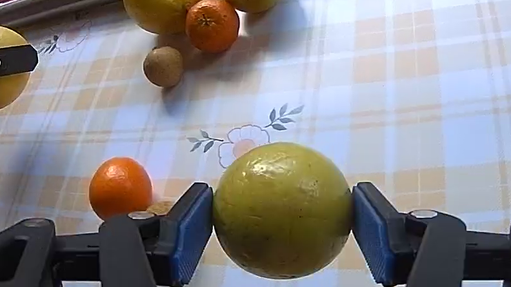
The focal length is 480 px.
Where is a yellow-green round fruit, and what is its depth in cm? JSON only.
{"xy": [280, 210], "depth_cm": 12.6}
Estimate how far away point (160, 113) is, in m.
0.304
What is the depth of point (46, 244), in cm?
8.0
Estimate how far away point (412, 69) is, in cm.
25.6
